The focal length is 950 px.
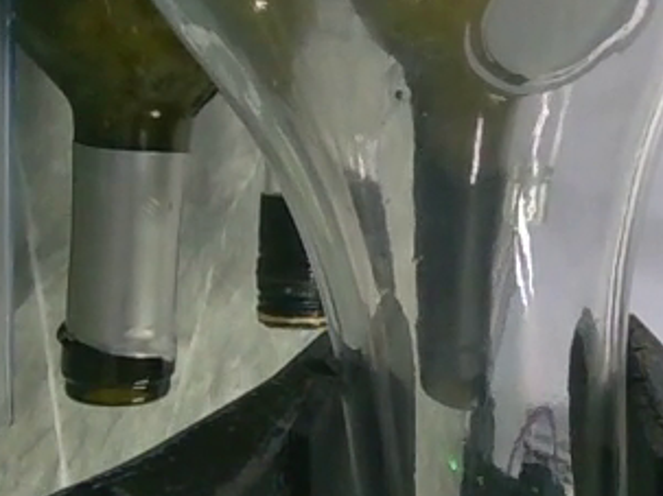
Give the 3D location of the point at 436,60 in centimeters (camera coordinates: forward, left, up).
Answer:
(9.6, -1.1, 1.9)

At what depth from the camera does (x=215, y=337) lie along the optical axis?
0.39 metres

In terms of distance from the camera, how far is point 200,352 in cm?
37.7

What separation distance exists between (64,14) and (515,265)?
168 mm

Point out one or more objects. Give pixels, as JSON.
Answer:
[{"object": "clear glass wine bottle", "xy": [493, 5]}]

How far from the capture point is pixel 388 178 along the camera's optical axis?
0.10m

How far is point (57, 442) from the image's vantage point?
31.8 centimetres

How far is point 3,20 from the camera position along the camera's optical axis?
194 mm

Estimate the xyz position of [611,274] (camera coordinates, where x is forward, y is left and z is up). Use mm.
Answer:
(104, -32, -3)

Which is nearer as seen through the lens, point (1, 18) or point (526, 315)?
point (526, 315)

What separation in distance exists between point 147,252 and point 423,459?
17.1cm

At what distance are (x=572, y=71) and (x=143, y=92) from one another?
0.17 metres

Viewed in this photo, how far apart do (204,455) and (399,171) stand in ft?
0.11

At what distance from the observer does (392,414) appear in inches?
4.10

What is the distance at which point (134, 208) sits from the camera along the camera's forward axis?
0.849 ft

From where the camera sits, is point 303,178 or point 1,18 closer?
point 303,178

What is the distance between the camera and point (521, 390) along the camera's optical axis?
0.337ft

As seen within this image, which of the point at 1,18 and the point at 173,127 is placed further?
the point at 173,127
